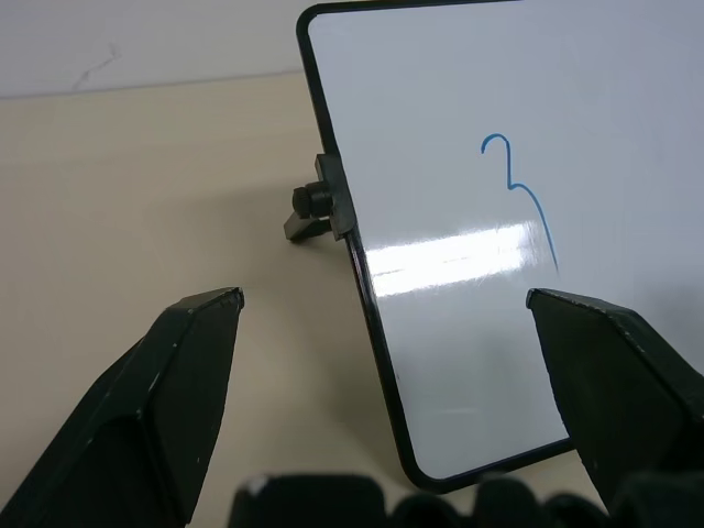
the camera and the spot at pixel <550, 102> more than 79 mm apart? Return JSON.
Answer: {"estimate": true}
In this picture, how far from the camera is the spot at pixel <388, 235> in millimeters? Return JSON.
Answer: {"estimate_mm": 168}
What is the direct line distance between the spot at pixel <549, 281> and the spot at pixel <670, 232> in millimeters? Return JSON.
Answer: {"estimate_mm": 67}
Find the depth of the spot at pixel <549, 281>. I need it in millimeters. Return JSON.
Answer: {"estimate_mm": 175}
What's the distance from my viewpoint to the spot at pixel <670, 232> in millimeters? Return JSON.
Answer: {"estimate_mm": 190}
